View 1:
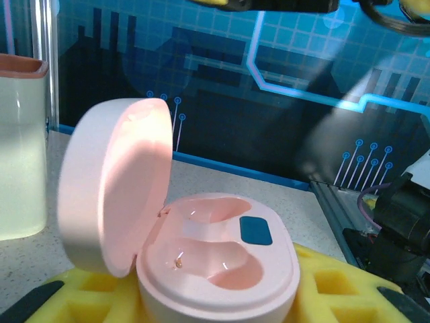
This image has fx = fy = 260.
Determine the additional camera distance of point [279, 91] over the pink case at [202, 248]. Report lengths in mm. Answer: Measured from the camera, point [279, 91] sits behind the pink case at [202, 248] by 562 mm.
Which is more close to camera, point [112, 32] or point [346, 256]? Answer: Between point [346, 256] and point [112, 32], the nearer to the camera turns out to be point [346, 256].
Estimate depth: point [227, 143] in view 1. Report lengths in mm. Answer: Point [227, 143] in view 1 lies at roughly 689 mm from the camera.
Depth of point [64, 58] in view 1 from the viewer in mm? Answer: From where the picture was taken, point [64, 58] in view 1 is about 662 mm away.
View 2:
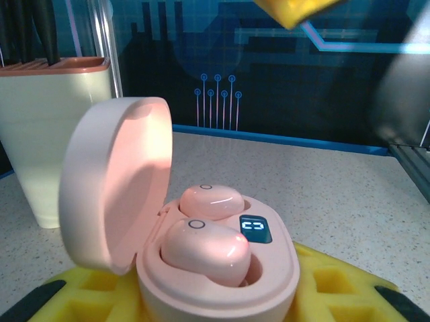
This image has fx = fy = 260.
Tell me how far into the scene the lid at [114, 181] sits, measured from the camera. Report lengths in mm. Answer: Measured from the camera, the lid at [114, 181] is 63 mm away.
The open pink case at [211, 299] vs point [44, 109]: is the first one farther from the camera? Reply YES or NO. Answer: NO
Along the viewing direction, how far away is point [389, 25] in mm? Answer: The camera is separated from point [389, 25] by 515 mm.
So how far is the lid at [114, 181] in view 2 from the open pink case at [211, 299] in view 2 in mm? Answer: Measured in 3D, the distance from the lid at [114, 181] in view 2 to the open pink case at [211, 299] in view 2 is 35 mm.
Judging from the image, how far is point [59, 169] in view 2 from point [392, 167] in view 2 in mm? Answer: The straight-line distance between point [59, 169] in view 2 and point [392, 167] in view 2 is 564 mm.
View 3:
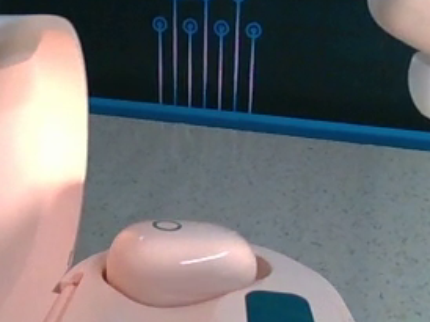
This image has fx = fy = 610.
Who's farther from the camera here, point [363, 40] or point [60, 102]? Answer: In terms of distance to the camera, between point [363, 40] and point [60, 102] the larger belongs to point [363, 40].
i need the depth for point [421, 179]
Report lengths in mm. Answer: From the viewpoint of this photo, point [421, 179] is 548 mm away.
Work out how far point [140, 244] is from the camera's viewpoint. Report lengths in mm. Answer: Looking through the camera, point [140, 244] is about 82 mm away.
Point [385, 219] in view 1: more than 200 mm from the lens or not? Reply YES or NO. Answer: YES
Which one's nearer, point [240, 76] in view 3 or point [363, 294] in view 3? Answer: Between point [240, 76] in view 3 and point [363, 294] in view 3, the one that comes first in depth is point [363, 294] in view 3.
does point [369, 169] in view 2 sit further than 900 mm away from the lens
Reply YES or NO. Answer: NO
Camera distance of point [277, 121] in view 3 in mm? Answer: Looking through the camera, point [277, 121] in view 3 is about 706 mm away.
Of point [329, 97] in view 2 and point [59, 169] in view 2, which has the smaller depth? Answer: Of point [329, 97] in view 2 and point [59, 169] in view 2, the shallower in depth is point [59, 169] in view 2.
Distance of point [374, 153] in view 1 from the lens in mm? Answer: Along the camera's viewing axis, point [374, 153] in view 1 is 646 mm out.
